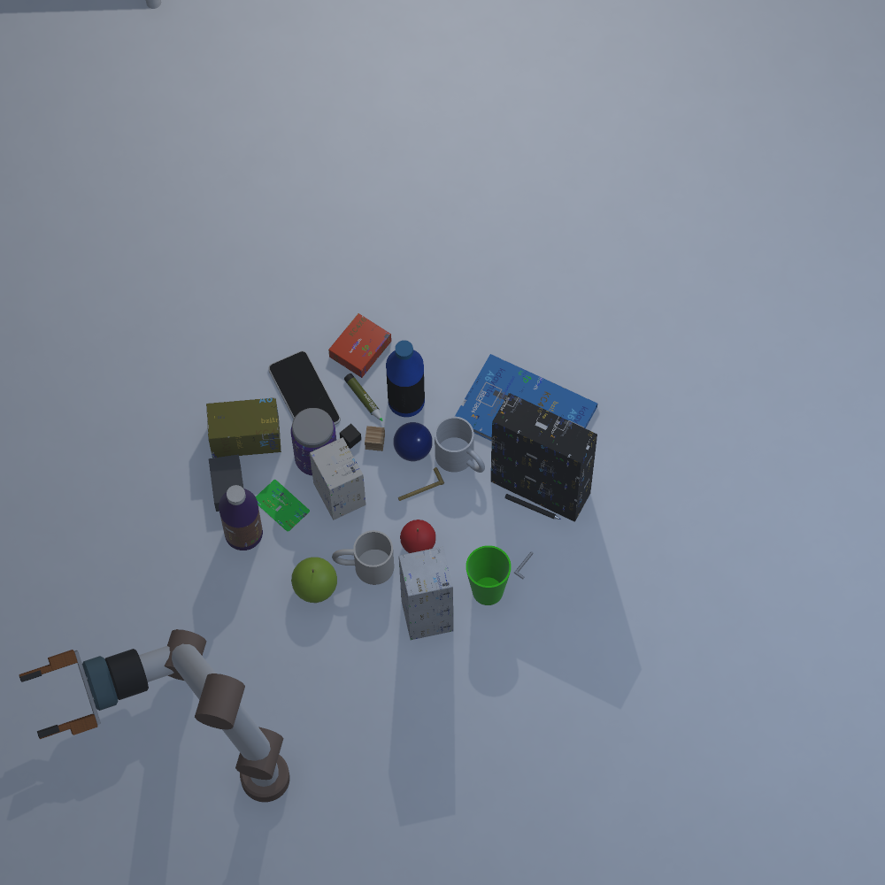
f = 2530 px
Let me check the distance from the hex key seen at (426,488) to the box seen at (338,478). Tell me briefly. Around 19 cm.
From this vantage point, how far off is the hex key seen at (426,488)? Tell me briefly. Maybe 428 cm.
What is the distance between the camera and the box seen at (338,478)? Tell me briefly. About 416 cm.
is the spot at pixel (550,406) closer than 800 cm to the camera
Yes or no? yes
Less than 200 cm between the lens and the phone seen at (302,385)? Yes or no? no
How far from the camera would you say the bottle seen at (405,380) is? Tell me briefly. Depth: 422 cm.
Tell me the distance from the camera to the spot at pixel (583,258). Tell me briefly. About 447 cm from the camera.
How far back from the lens is the spot at pixel (25,675)? Tell me briefly. Roughly 403 cm.
